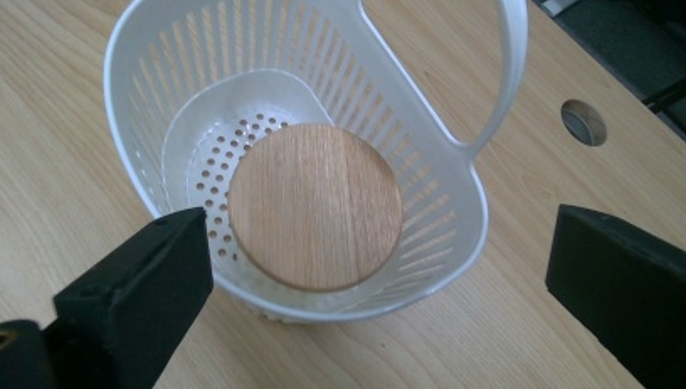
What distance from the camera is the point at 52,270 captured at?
184mm

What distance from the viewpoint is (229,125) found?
0.237 m

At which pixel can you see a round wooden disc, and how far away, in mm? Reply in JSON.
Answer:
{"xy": [315, 207], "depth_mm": 138}

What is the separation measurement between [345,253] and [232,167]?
12.1 centimetres

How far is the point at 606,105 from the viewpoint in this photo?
1.114ft

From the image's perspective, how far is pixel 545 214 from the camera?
0.277m

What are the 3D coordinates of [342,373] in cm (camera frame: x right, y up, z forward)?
(-0.1, -9.9, 20.2)

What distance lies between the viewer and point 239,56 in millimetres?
210

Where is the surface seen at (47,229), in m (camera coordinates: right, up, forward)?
(-0.155, -0.019, 0.190)

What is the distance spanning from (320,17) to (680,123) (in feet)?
4.495

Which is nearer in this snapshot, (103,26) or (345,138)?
(345,138)

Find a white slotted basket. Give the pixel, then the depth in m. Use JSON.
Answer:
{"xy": [157, 93], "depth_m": 0.172}

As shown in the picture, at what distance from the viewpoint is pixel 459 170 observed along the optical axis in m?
0.147

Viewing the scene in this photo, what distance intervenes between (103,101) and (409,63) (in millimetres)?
220

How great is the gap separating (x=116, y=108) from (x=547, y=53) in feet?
1.201

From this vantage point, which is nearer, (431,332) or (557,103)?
(431,332)

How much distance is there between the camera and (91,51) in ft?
0.763

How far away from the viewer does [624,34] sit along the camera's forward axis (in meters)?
1.399

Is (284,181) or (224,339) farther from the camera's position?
(224,339)
